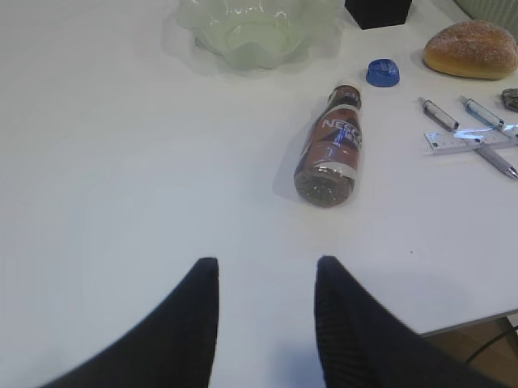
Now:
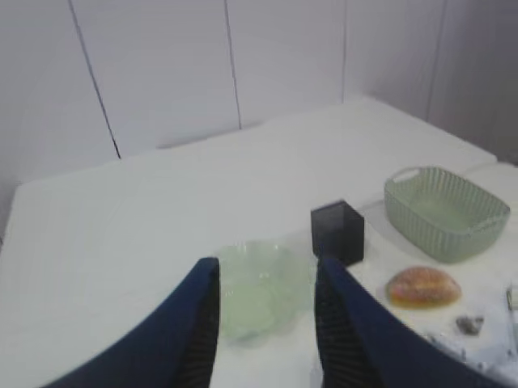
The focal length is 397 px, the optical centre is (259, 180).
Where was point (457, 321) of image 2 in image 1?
[503, 94]
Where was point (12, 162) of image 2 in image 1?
out of view
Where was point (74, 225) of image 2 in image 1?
out of view
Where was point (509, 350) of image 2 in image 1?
out of view
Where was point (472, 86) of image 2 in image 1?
out of view
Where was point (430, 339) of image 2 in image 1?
[465, 101]
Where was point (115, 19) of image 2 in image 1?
out of view
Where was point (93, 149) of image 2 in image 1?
out of view
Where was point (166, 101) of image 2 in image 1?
out of view
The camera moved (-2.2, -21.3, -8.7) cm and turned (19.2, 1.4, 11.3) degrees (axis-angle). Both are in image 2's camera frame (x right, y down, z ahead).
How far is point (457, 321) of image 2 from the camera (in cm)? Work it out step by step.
In image 1: (503, 94)
Lens distortion: small
Without the rotation = (503, 94) rotated by (-19.2, -1.4, -11.3) degrees = (474, 185)
Disparity in y = 185 − 321 = -136 px
Pixels from centre = 185 − 180 = 5 px
Depth = (focal length × move down − pixels from centre × move ahead) ÷ disparity = (397 × (-21.3) − 5 × (-8.7)) ÷ (-136) = (-8456.1 − (-43.5)) ÷ (-136) = -8412.6 ÷ (-136) = 61.9 cm
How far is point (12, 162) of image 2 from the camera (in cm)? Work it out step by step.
In image 1: out of view, so can't triangulate
Depth by eye ≈ 110.6 cm
